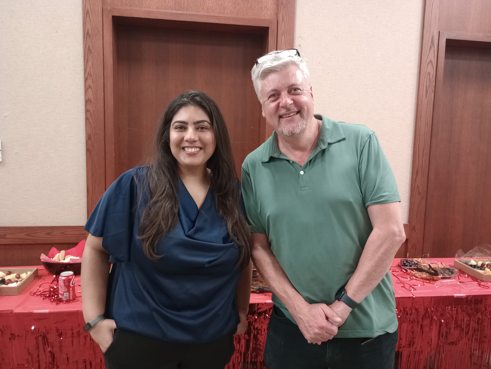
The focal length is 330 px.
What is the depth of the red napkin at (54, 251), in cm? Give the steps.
Edges: (40, 258), (84, 247)
Actual size: about 27.6 cm
Size in pixels = sqrt((84 - 40)^2 + (258 - 247)^2) = 45 px
Distance = focal length * actual size / size in pixels = 330 * 27.6 / 45 = 202.4 cm
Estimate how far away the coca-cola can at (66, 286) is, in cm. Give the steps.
Edges: (66, 271), (67, 302)
Actual size: about 14.6 cm
Size in pixels = sqrt((67 - 66)^2 + (302 - 271)^2) = 31 px
Distance = focal length * actual size / size in pixels = 330 * 14.6 / 31 = 155.4 cm
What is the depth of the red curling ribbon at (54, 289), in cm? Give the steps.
Edges: (54, 276), (75, 300)
Actual size: about 16.1 cm
Size in pixels = sqrt((75 - 54)^2 + (300 - 276)^2) = 32 px
Distance = focal length * actual size / size in pixels = 330 * 16.1 / 32 = 166.0 cm
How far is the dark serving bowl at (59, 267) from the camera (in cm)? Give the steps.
Edges: (43, 265), (81, 266)
Actual size: about 21.0 cm
Size in pixels = sqrt((81 - 43)^2 + (266 - 265)^2) = 38 px
Distance = focal length * actual size / size in pixels = 330 * 21.0 / 38 = 182.4 cm
